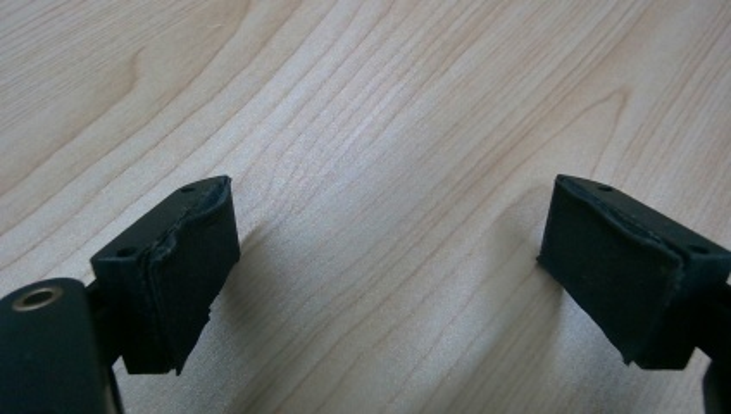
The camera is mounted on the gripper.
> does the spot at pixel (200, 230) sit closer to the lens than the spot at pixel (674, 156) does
Yep
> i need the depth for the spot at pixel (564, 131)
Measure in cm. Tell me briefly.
12.0 cm.
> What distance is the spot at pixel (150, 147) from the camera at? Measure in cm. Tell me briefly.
11.6 cm, roughly.
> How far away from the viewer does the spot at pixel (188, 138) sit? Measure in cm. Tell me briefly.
Estimated at 11.7 cm.
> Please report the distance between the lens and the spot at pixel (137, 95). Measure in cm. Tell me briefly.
12.3 cm from the camera.
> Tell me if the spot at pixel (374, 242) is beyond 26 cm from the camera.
Nope
